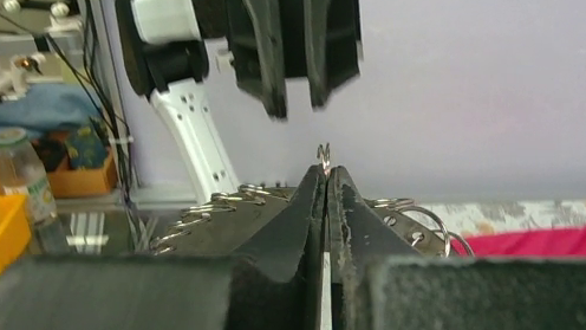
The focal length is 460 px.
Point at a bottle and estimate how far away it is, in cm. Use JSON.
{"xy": [21, 168], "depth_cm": 73.0}
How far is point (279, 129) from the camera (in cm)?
86.4
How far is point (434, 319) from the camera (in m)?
0.031
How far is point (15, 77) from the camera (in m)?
1.252
